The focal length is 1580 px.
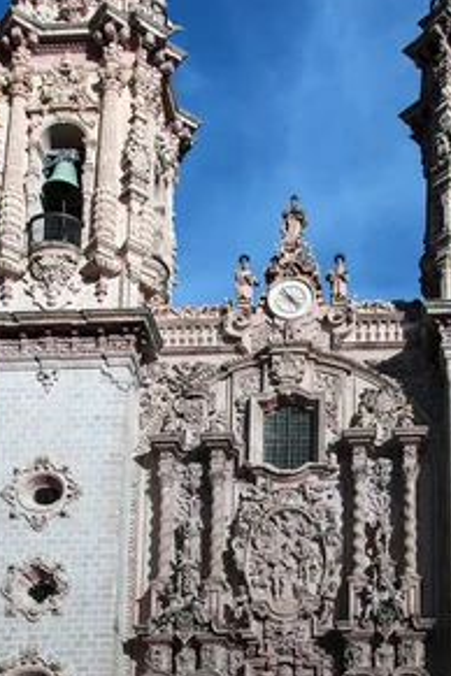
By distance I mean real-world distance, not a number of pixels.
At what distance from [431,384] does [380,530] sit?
11.0 ft

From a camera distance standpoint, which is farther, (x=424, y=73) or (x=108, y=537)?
(x=424, y=73)

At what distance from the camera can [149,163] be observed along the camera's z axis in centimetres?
3454

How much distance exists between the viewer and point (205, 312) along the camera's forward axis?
109ft

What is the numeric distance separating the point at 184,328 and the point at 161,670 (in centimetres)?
737

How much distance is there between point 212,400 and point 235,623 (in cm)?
483

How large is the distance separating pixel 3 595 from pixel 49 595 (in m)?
0.88

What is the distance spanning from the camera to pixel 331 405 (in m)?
32.0

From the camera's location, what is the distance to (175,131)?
126ft

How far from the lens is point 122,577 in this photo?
30311mm

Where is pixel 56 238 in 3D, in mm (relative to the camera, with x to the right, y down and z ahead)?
(-3570, -2116, 33647)

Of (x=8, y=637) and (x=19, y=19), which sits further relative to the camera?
(x=19, y=19)

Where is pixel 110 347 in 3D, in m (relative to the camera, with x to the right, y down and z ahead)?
(-2.31, 0.19, 31.85)

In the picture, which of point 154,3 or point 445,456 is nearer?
point 445,456

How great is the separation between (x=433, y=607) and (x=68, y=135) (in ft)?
43.6

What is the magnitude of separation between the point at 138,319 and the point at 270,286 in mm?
3316

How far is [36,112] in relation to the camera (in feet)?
114

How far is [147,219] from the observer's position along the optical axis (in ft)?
111

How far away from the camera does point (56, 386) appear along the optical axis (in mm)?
31689

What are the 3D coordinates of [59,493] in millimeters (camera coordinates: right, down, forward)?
(-3261, 3057, 31024)

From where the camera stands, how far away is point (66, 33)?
3523 cm
